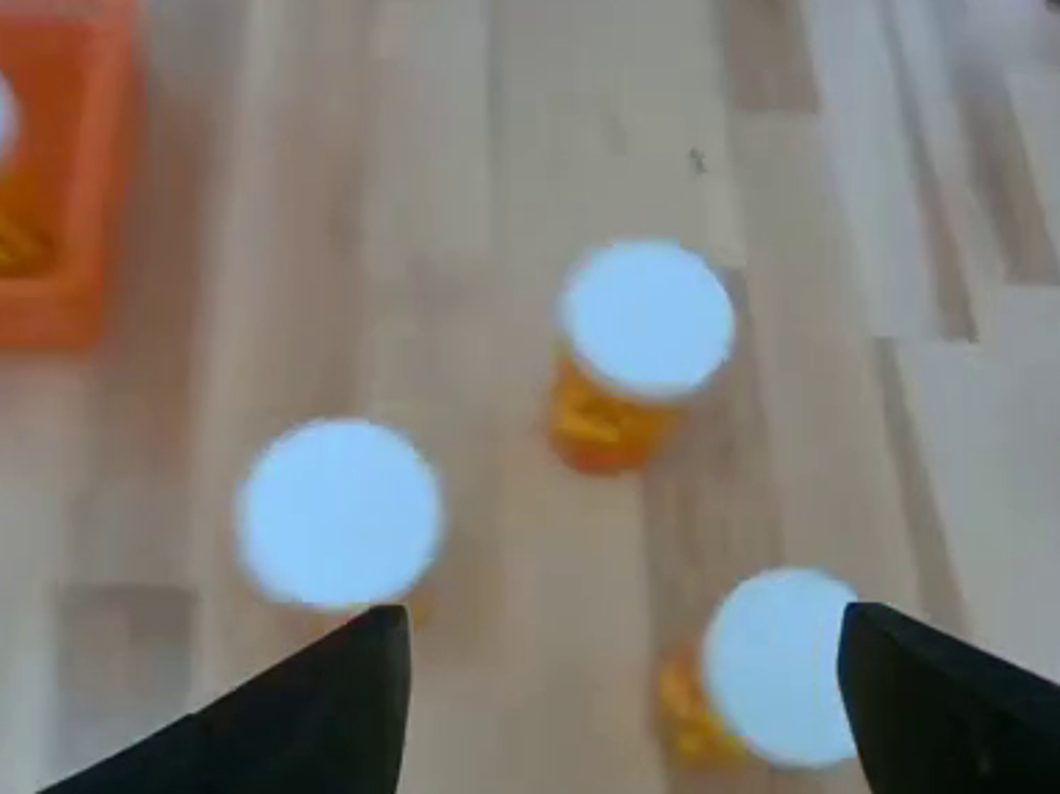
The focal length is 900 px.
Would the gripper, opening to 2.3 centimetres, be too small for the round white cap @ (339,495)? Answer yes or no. yes
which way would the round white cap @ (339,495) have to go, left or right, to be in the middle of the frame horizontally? right
